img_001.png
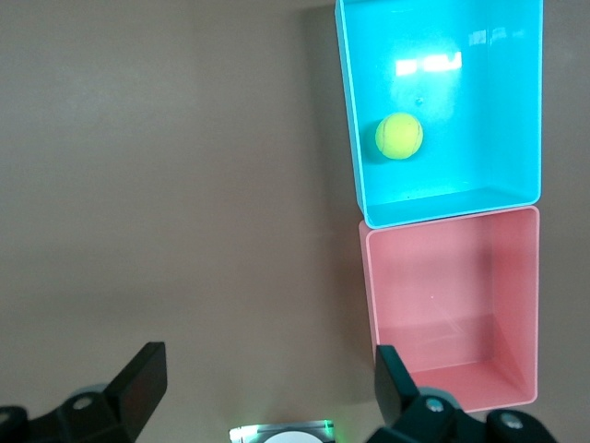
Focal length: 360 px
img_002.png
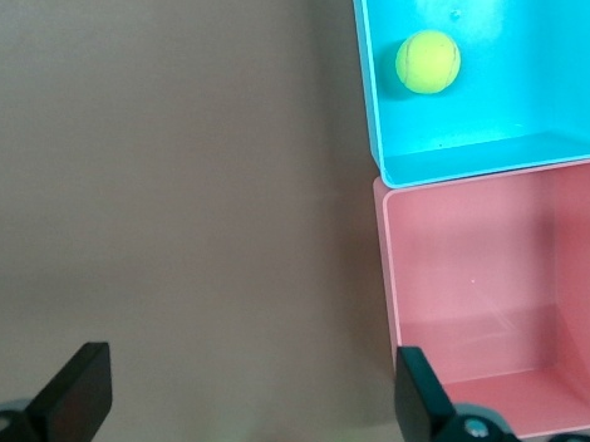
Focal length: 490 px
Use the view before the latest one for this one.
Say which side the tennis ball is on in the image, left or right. Right.
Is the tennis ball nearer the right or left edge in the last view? Right.
